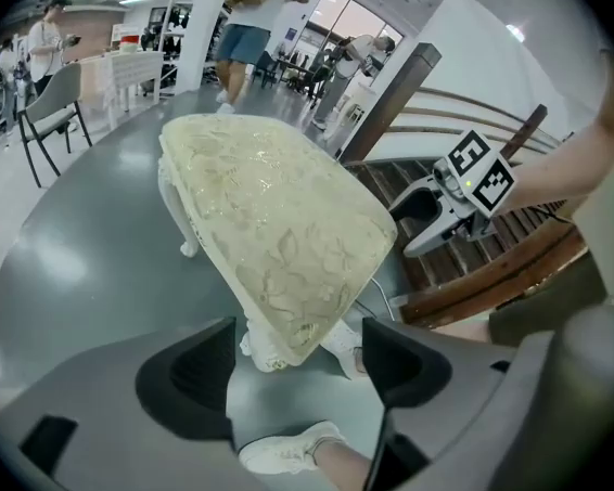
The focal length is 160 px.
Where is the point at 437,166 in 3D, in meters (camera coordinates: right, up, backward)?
(0.190, 0.113, -0.188)

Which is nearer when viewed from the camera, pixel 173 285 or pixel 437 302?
pixel 173 285

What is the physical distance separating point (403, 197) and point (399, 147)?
1553 millimetres

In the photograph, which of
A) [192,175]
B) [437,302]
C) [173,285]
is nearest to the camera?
[192,175]

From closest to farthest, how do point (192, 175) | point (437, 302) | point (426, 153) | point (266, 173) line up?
point (192, 175) → point (266, 173) → point (437, 302) → point (426, 153)

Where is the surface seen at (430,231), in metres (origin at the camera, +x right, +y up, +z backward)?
(0.163, 0.018, -0.190)

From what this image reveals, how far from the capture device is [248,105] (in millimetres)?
1557

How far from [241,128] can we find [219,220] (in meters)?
0.18

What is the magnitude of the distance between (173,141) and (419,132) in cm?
187.4

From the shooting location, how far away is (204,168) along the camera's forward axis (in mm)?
135

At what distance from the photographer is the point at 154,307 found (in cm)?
33.5

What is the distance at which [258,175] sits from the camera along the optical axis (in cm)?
16.1

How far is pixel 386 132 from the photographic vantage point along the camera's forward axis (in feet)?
3.98

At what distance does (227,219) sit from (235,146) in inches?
4.48

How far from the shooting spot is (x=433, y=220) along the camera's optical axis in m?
0.19

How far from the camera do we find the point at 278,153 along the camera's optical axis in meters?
0.20

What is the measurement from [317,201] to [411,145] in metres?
1.79

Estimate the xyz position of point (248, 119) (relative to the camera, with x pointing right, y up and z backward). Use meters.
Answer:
(-0.098, 0.217, -0.230)

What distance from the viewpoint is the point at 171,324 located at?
0.34m

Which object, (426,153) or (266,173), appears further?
(426,153)

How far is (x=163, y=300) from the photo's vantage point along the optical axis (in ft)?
1.17

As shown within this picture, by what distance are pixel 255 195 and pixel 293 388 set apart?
1.764 feet
